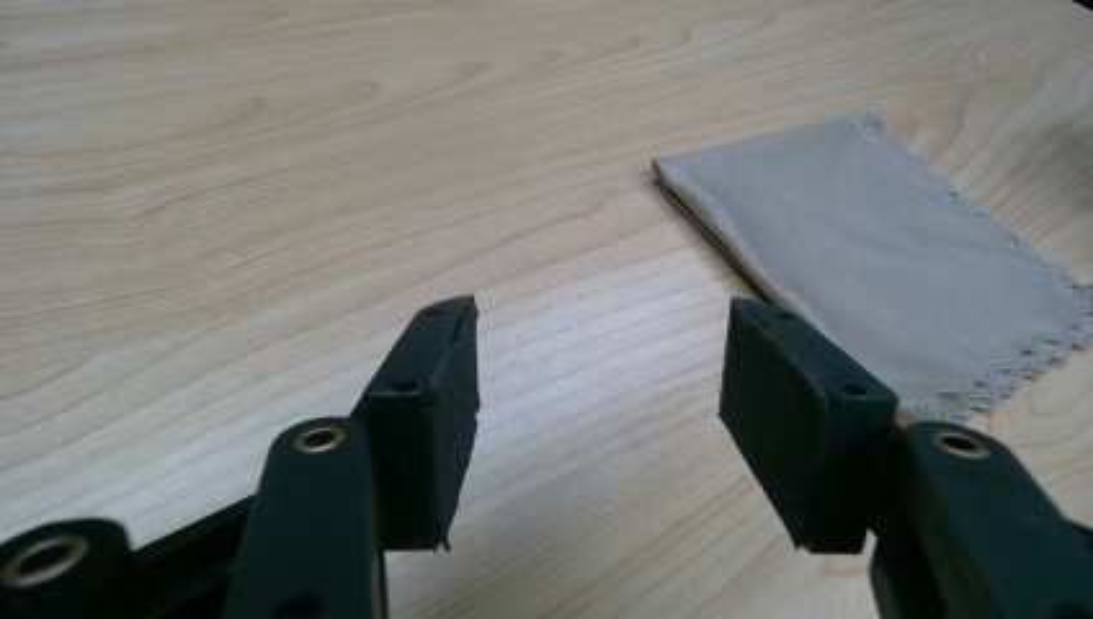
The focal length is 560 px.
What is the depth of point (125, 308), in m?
0.15
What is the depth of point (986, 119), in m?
0.28
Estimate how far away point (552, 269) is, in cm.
17.9
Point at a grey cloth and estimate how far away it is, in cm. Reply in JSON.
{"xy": [854, 238], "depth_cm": 20.9}
